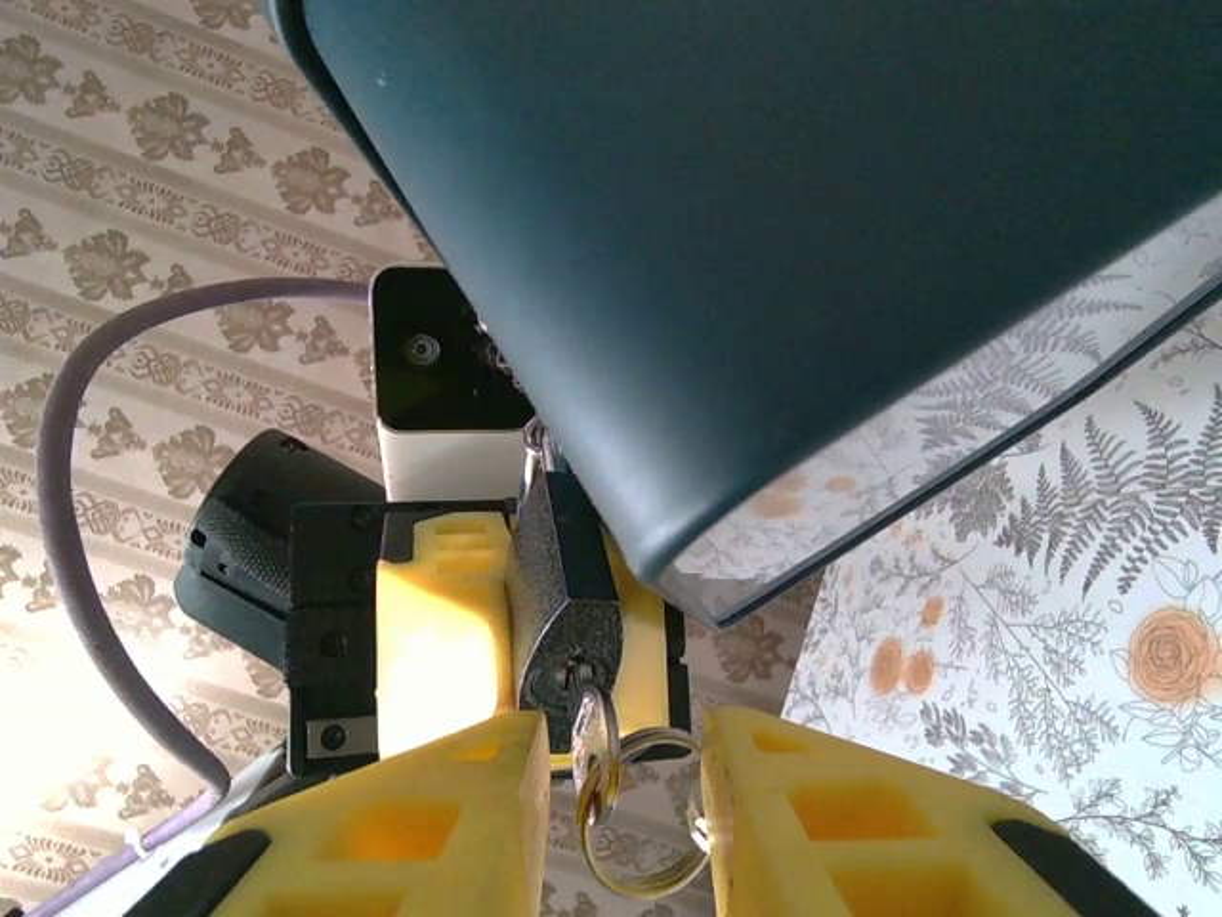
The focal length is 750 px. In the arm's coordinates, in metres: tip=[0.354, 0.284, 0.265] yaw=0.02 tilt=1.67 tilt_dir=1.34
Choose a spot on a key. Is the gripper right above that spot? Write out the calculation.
Key: pixel (594, 751)
Spot straight below the gripper: (626, 742)
Offset right in the image ≈ -0.004 m
Offset up in the image ≈ 0.003 m
Image right, in the arm's axes = (cos(yaw), sin(yaw)) = (cos(0.02), sin(0.02)) = (1.000, 0.020)
Image up, in the arm's axes = (-sin(yaw), cos(yaw)) = (-0.020, 1.000)
Move = offset right × image right + offset up × image up = -0.004 × (1.000, 0.020) + 0.003 × (-0.020, 1.000) = (-0.004, 0.003) m
Target = tip + move = (0.354, 0.284) + (-0.004, 0.003) = (0.350, 0.287) m
Distance to move = √((-0.004)² + 0.003²) = 0.005 m
Lined up (within 0.02 m)? 0.005 < 0.02, so yes
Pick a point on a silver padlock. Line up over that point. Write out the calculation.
Silver padlock: pixel (568, 608)
Spot straight below the gripper: (626, 742)
Offset right in the image ≈ 0.013 m, ignoring height (the point only appears left of the landing spot because of the viewpoint)
Offset up in the image ≈ 0.005 m
Image right, in the arm's axes = (cos(yaw), sin(yaw)) = (cos(0.02), sin(0.02)) = (1.000, 0.020)
Image up, in the arm's axes = (-sin(yaw), cos(yaw)) = (-0.020, 1.000)
Move = offset right × image right + offset up × image up = 0.013 × (1.000, 0.020) + 0.005 × (-0.020, 1.000) = (0.013, 0.005) m
Target = tip + move = (0.354, 0.284) + (0.013, 0.005) = (0.367, 0.289) m
Distance to move = √(0.013² + 0.005²) = 0.014 m
Lined up already (within 0.02 m)? 0.014 < 0.02, so yes
